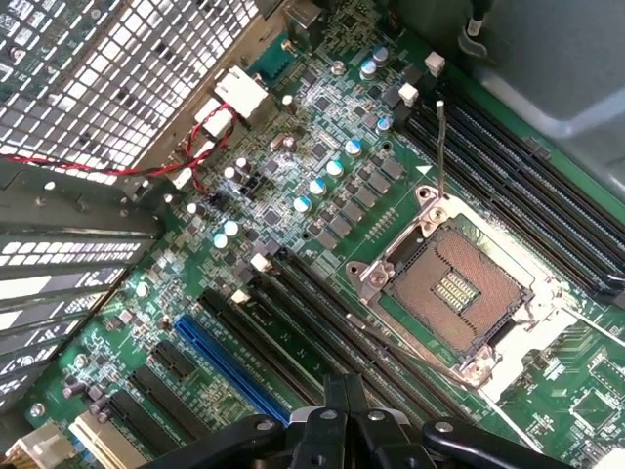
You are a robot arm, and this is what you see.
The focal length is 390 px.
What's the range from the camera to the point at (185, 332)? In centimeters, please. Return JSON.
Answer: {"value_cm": 21}
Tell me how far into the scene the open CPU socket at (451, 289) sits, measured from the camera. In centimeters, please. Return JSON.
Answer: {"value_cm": 21}
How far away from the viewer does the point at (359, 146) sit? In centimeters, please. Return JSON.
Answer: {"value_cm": 20}
